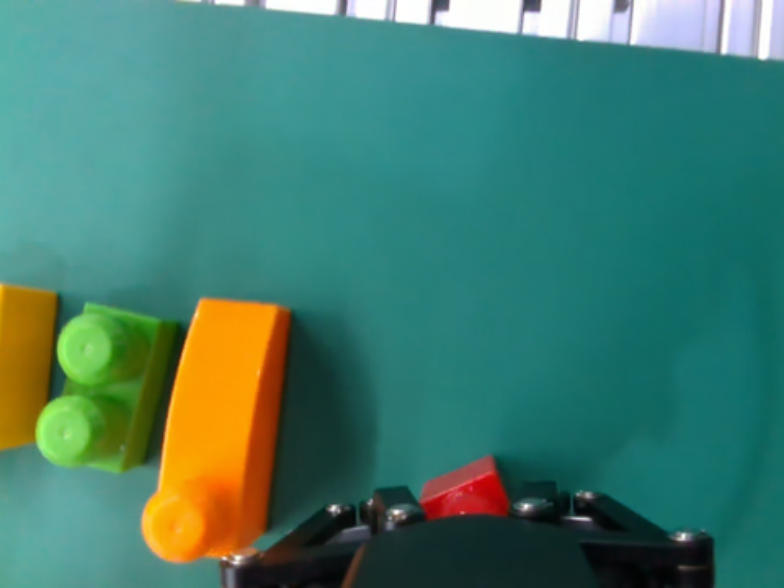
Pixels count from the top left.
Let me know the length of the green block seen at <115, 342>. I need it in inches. Approximately 2 inches.
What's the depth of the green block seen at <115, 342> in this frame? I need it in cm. It's 27 centimeters away.
